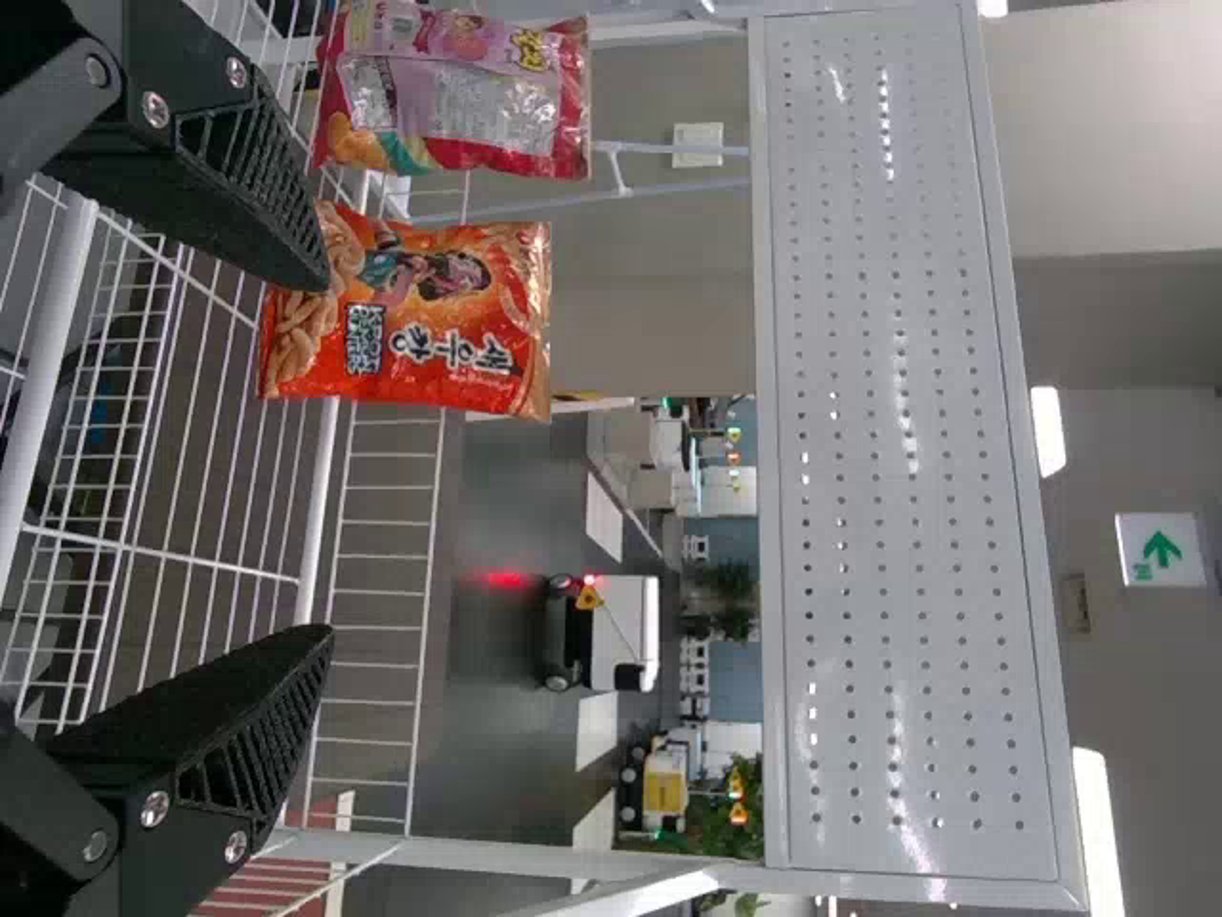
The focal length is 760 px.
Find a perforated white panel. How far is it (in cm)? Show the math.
Pixel: (900, 459)
Endpoints: (759, 458), (1035, 452)
Size in the image = sqrt((1035 - 759)**2 + (458 - 452)**2) = 276 px
Actual size ~ 19.5 cm
Distance from the camera = focal length * actual size / size in the image = 760 * 19.5 / 276 = 53.7 cm
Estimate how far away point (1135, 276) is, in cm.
165.9
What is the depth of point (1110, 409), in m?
2.379
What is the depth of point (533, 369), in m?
0.584
